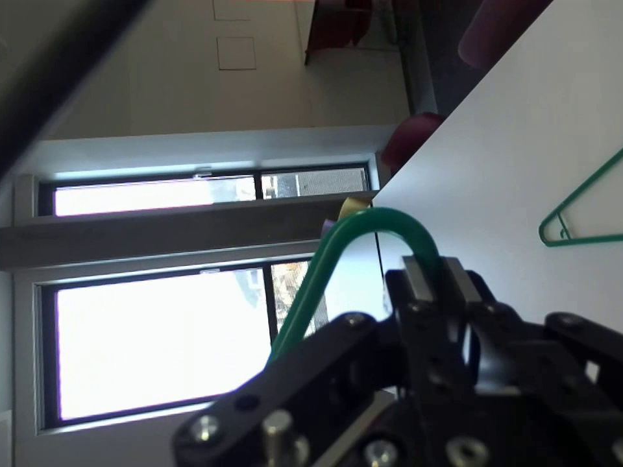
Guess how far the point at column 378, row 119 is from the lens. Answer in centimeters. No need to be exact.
Its depth is about 318 cm.
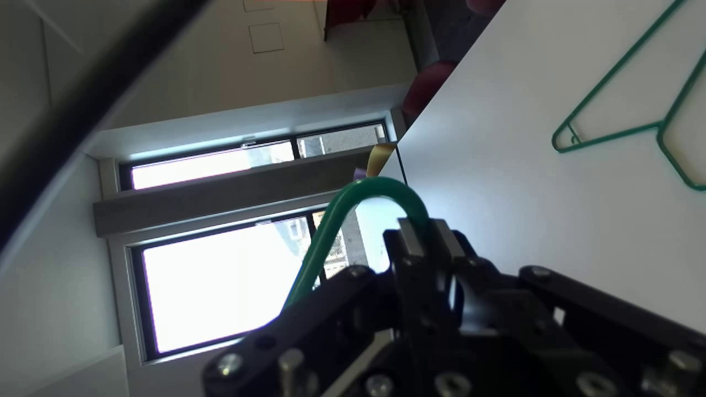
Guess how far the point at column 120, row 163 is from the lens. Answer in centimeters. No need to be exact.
Its depth is about 357 cm.
